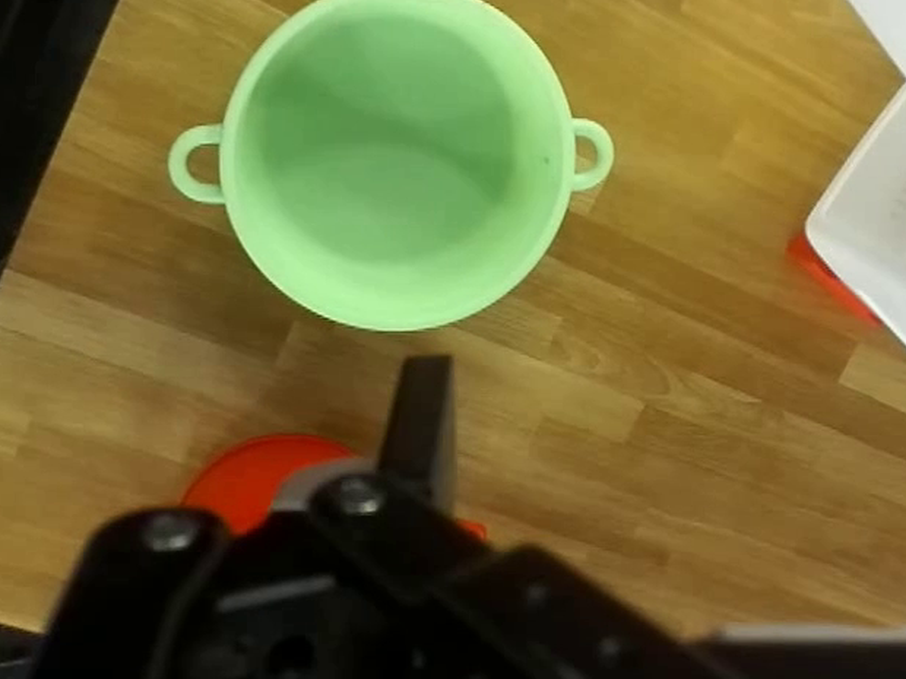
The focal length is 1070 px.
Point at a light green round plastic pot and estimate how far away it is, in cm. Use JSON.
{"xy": [398, 133], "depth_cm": 51.5}
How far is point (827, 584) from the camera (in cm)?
67.6
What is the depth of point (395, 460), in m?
0.127
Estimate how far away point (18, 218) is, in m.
0.493
